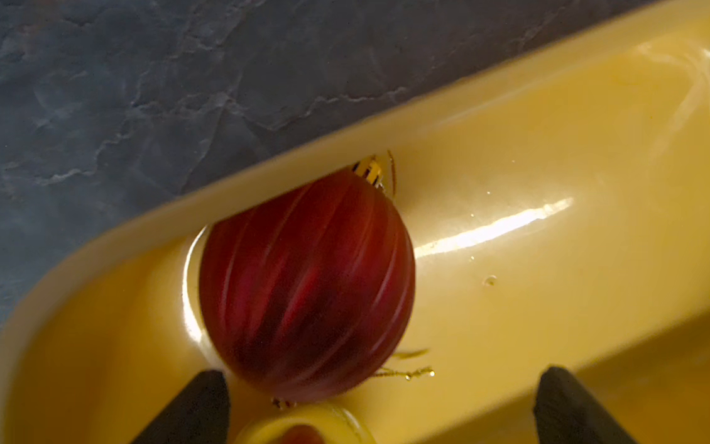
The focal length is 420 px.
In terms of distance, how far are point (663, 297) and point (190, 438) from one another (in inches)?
7.11

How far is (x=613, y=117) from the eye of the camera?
14.5 centimetres

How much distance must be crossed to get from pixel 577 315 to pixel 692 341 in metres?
0.053

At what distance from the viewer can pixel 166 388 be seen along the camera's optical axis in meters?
0.152

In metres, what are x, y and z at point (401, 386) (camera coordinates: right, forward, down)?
(0.019, 0.176, 0.059)

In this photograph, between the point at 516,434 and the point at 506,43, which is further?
the point at 516,434

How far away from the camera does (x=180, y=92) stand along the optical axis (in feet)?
0.427

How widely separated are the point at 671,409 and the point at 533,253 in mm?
81

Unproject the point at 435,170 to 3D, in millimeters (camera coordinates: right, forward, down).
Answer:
(29, 146, -18)

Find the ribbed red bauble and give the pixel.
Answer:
(306,287)

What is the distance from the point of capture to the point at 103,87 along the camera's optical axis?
12.8 cm

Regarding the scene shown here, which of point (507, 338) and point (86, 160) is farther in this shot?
point (507, 338)

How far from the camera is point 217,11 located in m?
0.123

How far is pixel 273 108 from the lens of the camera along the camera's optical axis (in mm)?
135

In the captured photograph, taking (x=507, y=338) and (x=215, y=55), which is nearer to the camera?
(x=215, y=55)

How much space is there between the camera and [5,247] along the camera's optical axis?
142 mm

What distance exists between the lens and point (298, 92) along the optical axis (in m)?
0.134

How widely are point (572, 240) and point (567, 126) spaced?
4.2 centimetres
